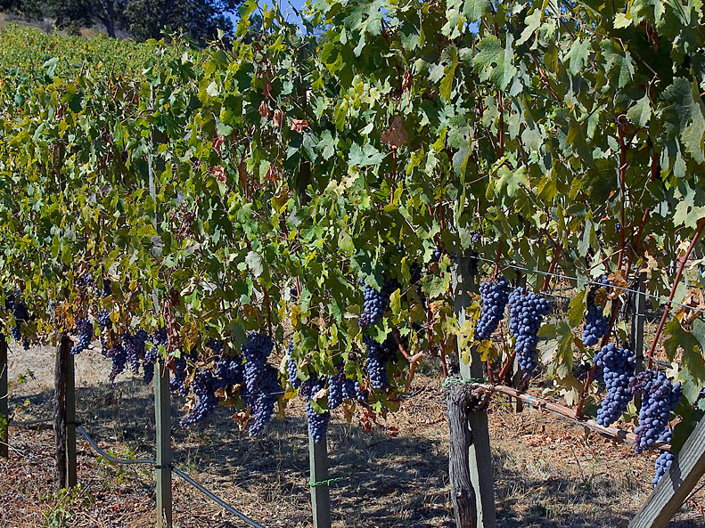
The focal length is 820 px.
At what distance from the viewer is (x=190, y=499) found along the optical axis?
17.3 feet

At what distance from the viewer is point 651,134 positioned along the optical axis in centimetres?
181

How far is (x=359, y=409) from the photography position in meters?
3.71

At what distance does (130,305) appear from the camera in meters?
4.56

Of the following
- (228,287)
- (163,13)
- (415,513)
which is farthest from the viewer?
(163,13)

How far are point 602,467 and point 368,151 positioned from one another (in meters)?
3.76

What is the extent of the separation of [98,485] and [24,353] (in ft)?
12.4

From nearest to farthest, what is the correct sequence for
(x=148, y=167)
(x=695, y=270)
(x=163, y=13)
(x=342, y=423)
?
(x=695, y=270) → (x=148, y=167) → (x=342, y=423) → (x=163, y=13)

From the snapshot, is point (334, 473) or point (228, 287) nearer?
point (228, 287)

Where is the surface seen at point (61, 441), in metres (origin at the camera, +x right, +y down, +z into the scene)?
(-1.91, 1.17, 5.35)

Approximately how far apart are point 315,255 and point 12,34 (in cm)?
3458

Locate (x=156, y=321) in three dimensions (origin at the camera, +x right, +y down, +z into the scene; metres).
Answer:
(-0.99, 0.29, 4.10)

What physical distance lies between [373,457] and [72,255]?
2.60m

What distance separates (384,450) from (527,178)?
4.28 metres

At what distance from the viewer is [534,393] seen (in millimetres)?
6880

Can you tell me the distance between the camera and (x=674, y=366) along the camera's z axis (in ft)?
6.58

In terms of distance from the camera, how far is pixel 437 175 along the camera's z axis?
249 centimetres

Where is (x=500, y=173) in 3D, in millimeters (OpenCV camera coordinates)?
(381, -234, 2105)

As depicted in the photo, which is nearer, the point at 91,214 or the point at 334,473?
the point at 91,214

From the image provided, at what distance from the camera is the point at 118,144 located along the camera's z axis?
4.19 m

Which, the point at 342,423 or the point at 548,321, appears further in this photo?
the point at 342,423

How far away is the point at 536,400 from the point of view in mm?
2306

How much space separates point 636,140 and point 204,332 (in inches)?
87.2
